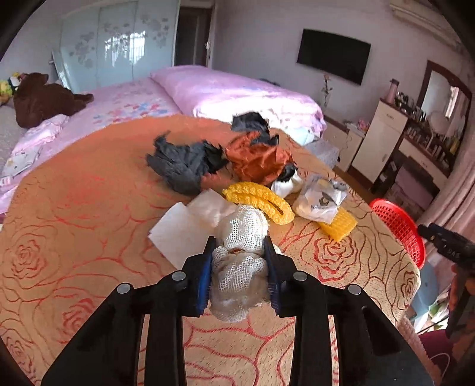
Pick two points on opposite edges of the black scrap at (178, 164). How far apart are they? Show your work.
True span: about 5.5 cm
Endpoints: (165, 179), (200, 141)
Span in pixels = sqrt((200 - 165)^2 + (179 - 141)^2) = 52 px
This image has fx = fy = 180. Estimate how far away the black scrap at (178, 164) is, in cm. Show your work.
Distance from the camera = focal length * true span / span in pixels = 180 * 5.5 / 52 = 19.0 cm
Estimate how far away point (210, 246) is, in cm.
10.4
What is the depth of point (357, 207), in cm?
24.3
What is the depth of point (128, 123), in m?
0.365
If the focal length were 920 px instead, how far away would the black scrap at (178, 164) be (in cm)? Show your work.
Distance from the camera = focal length * true span / span in pixels = 920 * 5.5 / 52 = 97.3 cm
